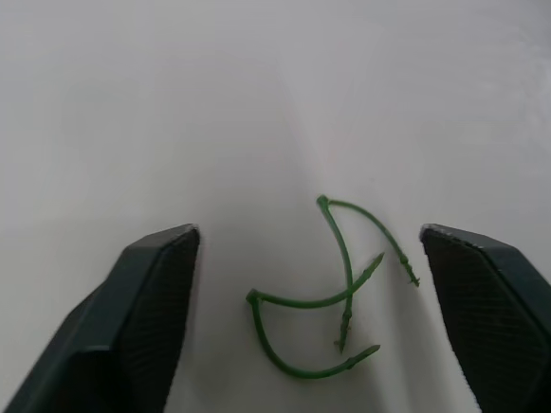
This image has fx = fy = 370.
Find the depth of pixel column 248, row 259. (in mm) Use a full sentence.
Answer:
The distance from the camera to pixel column 248, row 259 is 109 mm.
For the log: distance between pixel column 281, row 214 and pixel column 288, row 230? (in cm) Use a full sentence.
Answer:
The direct distance between pixel column 281, row 214 and pixel column 288, row 230 works out to 0.6 cm.
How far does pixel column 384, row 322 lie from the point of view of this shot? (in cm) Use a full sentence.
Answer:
The camera sees pixel column 384, row 322 at a depth of 11.3 cm.
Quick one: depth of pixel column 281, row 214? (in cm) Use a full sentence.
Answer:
Measured from the camera, pixel column 281, row 214 is 12.1 cm away.
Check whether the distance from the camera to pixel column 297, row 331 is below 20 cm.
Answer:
yes
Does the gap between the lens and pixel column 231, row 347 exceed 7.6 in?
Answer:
no
